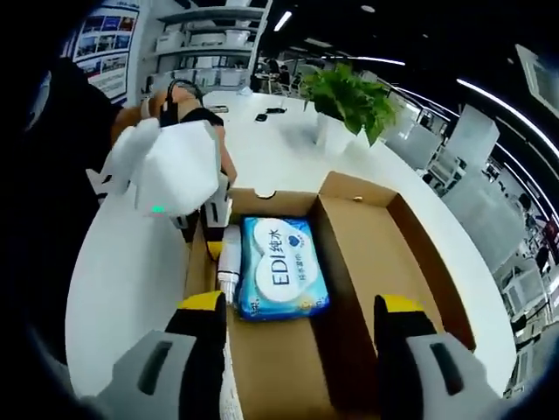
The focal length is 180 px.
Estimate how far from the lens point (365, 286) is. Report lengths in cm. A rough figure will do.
17 cm.
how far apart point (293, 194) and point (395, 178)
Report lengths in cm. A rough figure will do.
56 cm.
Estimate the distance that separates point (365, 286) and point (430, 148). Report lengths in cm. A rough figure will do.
161 cm.
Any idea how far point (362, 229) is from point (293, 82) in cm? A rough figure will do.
567 cm.
